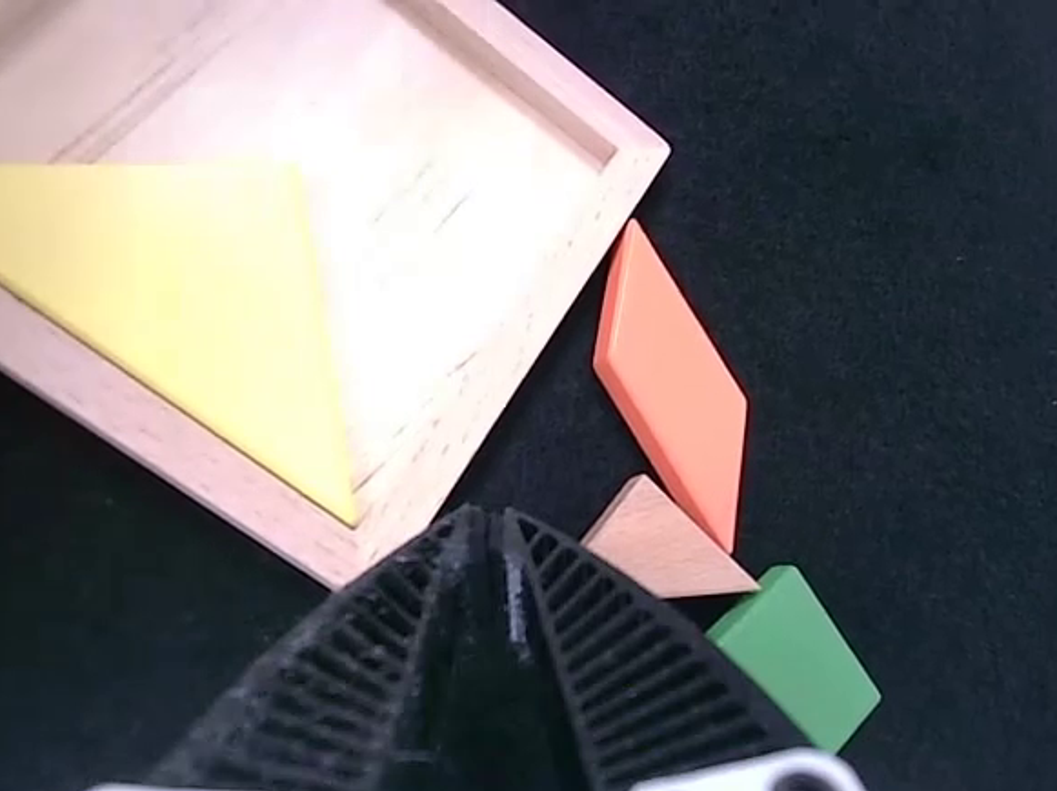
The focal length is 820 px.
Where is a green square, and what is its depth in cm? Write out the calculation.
Location: (795, 657)
Endpoints: (746, 597), (867, 718)
Size in the image = sqrt((867 - 746)**2 + (718 - 597)**2) = 171 px
Actual size ~ 3.6 cm
Depth = focal length * actual size / size in the image = 820 * 3.6 / 171 = 17.3 cm
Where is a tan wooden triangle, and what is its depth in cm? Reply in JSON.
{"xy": [664, 548], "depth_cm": 16.4}
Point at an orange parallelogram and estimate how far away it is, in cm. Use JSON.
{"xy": [674, 382], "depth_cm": 17.9}
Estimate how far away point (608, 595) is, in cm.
11.1
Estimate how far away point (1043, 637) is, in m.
0.209
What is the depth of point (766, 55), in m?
0.220
